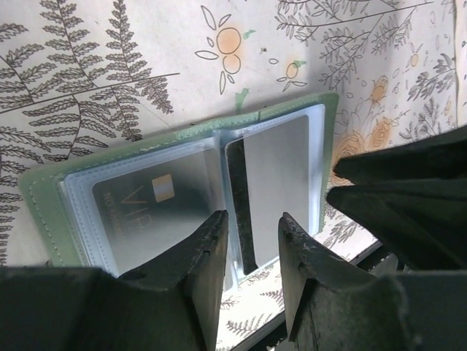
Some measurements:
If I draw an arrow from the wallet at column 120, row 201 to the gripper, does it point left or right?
right
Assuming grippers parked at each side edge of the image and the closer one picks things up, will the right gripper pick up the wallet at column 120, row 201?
no
